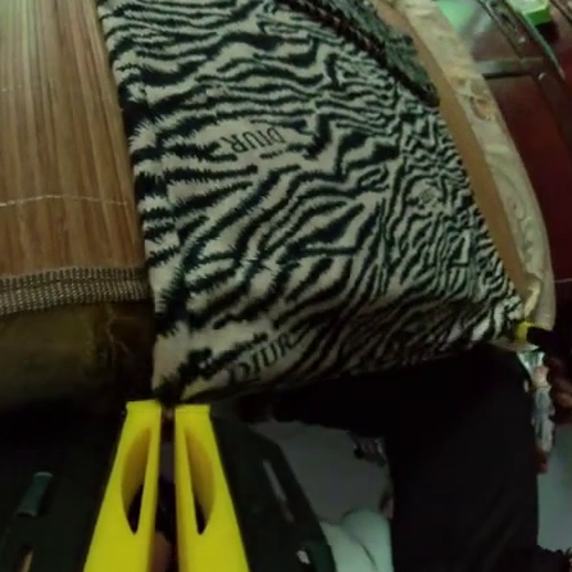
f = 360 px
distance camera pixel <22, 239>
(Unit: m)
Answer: About 0.141 m.
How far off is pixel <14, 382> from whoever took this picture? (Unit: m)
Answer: About 0.145 m.
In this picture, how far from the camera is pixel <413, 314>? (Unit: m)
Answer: About 0.420 m.
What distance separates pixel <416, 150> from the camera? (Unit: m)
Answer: About 0.525 m.
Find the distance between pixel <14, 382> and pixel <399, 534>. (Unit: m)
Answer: About 0.588 m.
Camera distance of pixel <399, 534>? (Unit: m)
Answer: About 0.492 m.
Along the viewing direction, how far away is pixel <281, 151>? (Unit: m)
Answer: About 0.296 m.
